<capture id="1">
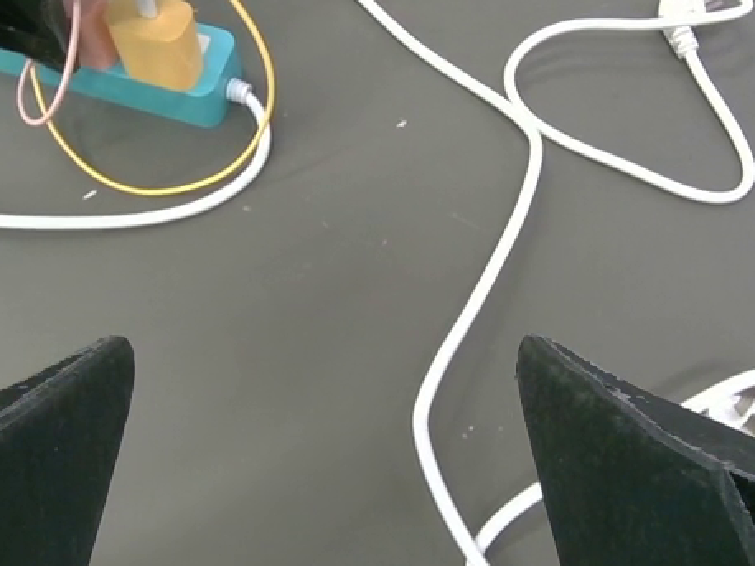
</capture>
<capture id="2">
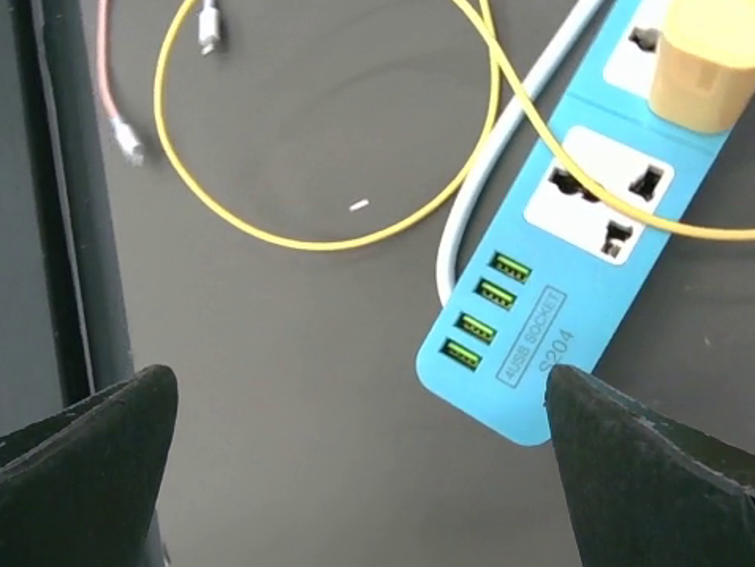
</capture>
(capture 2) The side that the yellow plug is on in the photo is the right.
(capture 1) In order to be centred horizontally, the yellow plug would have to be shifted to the right.
